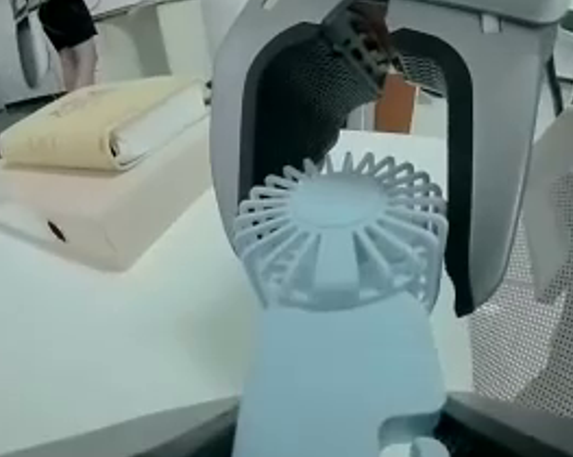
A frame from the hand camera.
Input: When you look at this picture and think about how far things are from the camera, which would you say is nearer, the surface at (238,112) or the surface at (166,142)? Format: JSON
Output: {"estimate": "surface at (238,112)"}
Input: Camera distance of the surface at (460,344)? Report lengths in cm. Format: JSON
Output: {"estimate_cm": 18.1}
Input: Estimate the camera's range to the surface at (92,401). Report lengths in cm. Format: JSON
Output: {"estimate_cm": 19.1}
Input: Give me the range from the camera to the surface at (321,31). Report lengths in cm. Format: JSON
Output: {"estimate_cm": 10.9}
Input: The surface at (118,242) is how far from the camera? Report lengths in cm. Format: JSON
Output: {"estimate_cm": 26.1}
